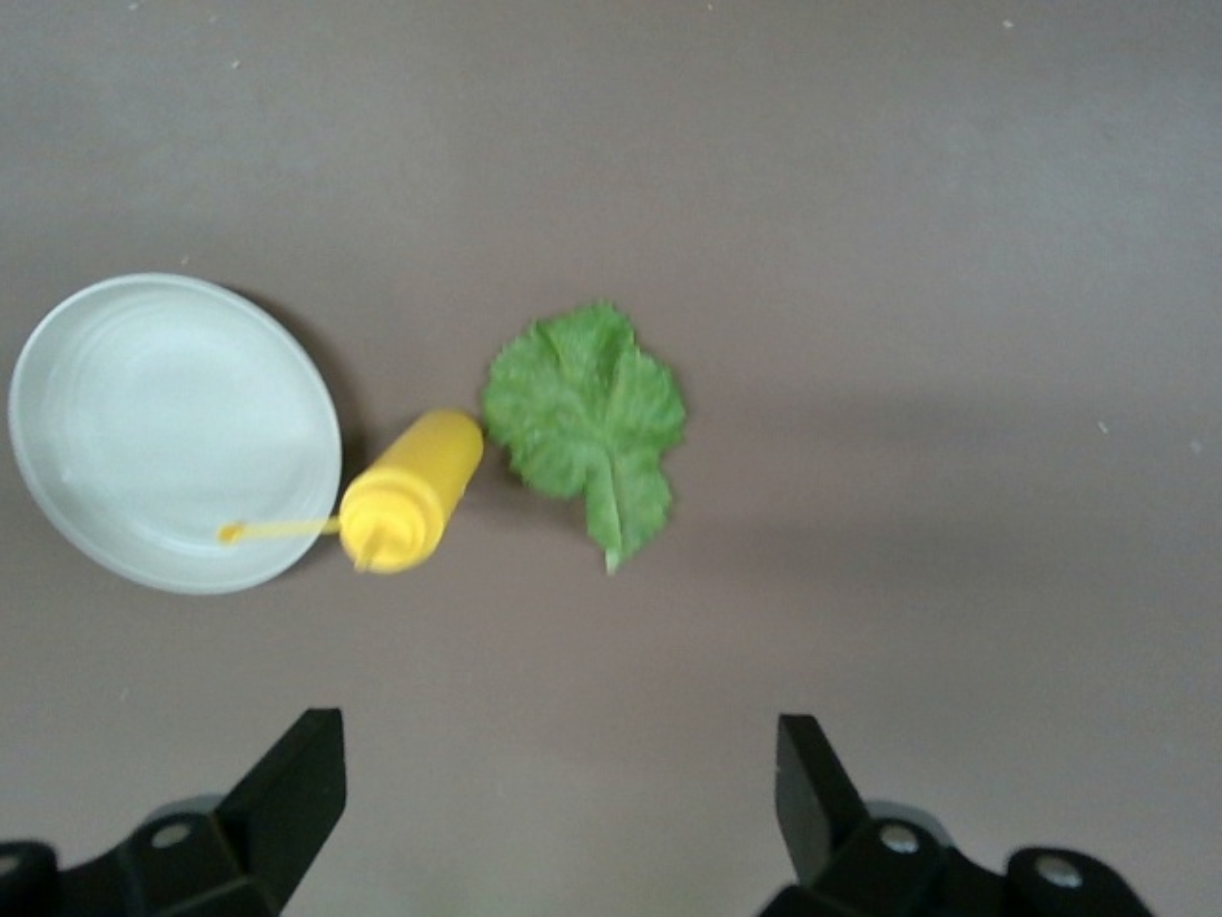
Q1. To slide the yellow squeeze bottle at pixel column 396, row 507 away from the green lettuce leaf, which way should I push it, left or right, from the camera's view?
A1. left

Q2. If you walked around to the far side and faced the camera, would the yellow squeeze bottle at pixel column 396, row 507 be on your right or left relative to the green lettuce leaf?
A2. right

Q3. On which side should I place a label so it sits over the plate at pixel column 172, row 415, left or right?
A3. left

